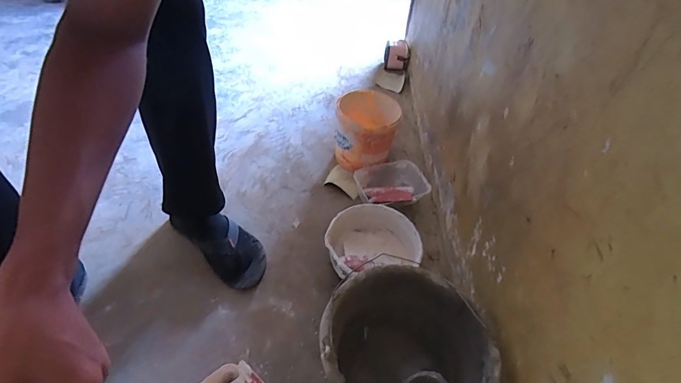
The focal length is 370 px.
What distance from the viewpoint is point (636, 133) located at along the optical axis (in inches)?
14.01

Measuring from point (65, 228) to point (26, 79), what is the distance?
4.250 ft

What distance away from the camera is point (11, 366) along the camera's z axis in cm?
23.9

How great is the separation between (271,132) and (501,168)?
679 mm

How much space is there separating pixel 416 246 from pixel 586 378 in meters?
0.394

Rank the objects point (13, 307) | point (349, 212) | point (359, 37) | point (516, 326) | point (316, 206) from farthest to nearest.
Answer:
1. point (359, 37)
2. point (316, 206)
3. point (349, 212)
4. point (516, 326)
5. point (13, 307)

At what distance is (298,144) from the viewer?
106.5 centimetres

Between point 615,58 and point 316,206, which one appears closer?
point 615,58

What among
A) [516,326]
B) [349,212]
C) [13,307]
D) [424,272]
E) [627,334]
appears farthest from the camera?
[349,212]

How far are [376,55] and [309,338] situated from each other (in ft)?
6.168

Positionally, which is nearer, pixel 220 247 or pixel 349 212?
pixel 220 247

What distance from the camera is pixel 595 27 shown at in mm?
419

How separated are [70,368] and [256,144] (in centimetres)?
83.8

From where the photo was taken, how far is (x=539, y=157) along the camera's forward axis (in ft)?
1.658

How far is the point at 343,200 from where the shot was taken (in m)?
0.928

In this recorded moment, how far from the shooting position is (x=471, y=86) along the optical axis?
2.492ft

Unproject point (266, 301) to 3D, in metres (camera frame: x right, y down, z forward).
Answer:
(-0.146, 0.216, 0.723)

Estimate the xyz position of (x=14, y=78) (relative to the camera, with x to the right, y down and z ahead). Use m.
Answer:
(-1.074, -0.371, 1.186)

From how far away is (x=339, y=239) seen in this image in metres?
0.796

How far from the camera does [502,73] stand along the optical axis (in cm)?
63.5

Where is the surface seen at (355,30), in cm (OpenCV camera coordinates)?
(8.8, -95.5, 221.6)

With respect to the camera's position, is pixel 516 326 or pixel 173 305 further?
pixel 173 305

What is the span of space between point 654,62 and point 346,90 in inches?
41.03
